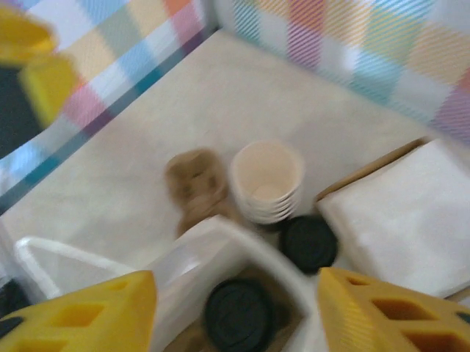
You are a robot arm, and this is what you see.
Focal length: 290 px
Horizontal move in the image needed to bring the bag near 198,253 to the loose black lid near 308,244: right.
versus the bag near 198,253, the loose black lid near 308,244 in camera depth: farther
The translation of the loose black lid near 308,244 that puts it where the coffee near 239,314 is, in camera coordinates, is 103 millimetres to the left, 57 millimetres down and 94 millimetres back.
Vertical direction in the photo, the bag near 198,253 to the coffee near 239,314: down.
